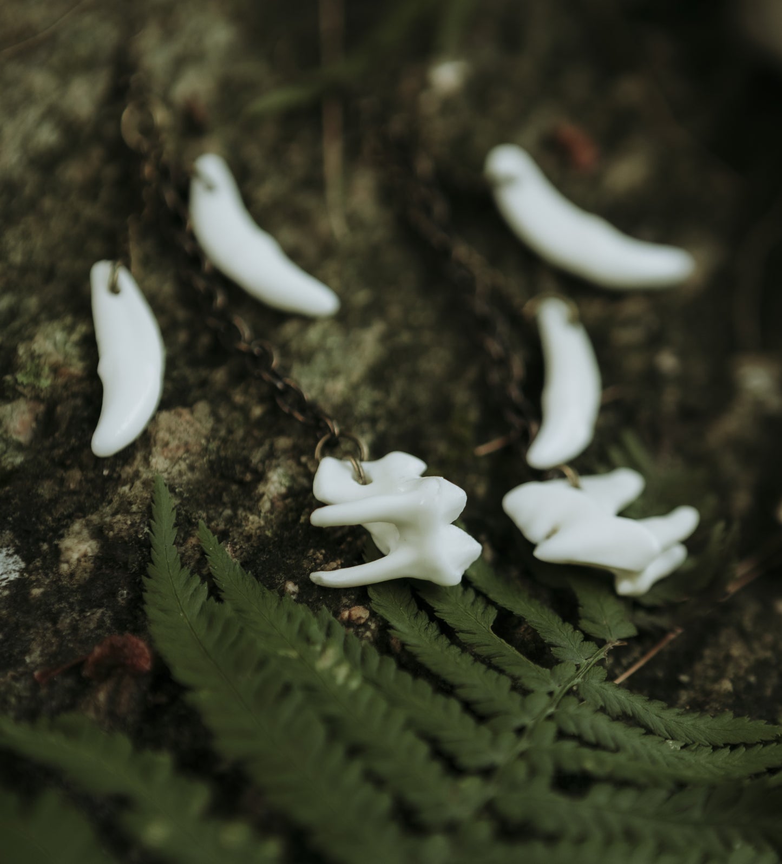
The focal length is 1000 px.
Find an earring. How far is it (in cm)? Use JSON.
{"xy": [289, 288], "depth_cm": 11.9}
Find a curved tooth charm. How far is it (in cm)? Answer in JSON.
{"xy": [576, 229], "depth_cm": 13.5}
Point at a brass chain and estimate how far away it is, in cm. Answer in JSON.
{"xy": [211, 281], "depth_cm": 12.0}
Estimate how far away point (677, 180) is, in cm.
15.0
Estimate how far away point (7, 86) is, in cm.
13.1
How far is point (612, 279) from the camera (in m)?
0.13
